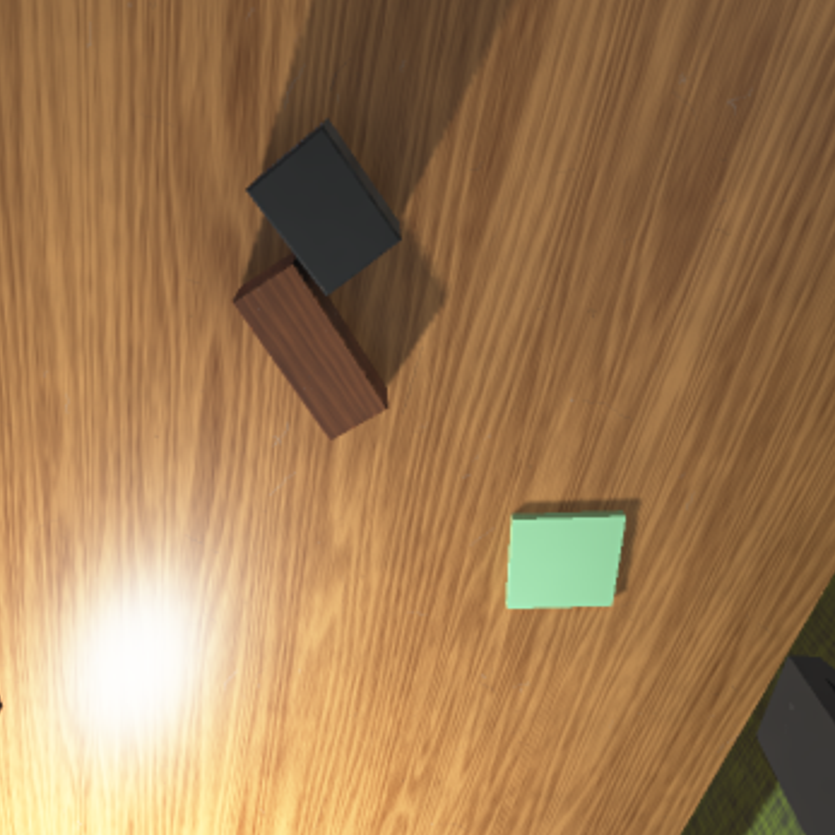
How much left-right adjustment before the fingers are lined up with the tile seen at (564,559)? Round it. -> right: 12 centimetres
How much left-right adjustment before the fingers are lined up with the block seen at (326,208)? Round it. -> left: 3 centimetres
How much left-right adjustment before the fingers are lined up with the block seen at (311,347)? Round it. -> left: 4 centimetres
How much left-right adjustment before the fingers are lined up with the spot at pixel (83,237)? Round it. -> left: 16 centimetres
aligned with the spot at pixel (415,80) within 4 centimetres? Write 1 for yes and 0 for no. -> 0
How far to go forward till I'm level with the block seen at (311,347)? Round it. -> 31 centimetres
